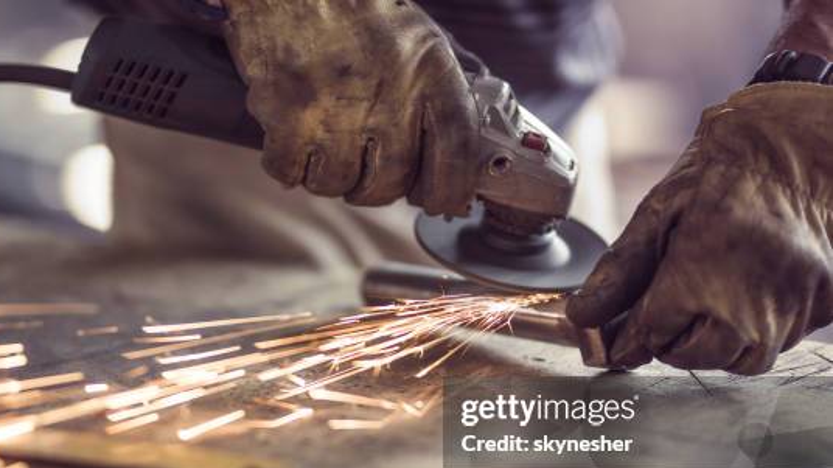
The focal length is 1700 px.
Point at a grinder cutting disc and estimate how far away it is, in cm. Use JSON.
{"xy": [513, 258], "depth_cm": 108.8}
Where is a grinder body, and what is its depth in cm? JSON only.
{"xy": [470, 247], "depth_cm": 110.3}
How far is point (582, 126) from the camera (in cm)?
140.3
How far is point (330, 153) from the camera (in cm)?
103.3
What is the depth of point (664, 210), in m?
0.994
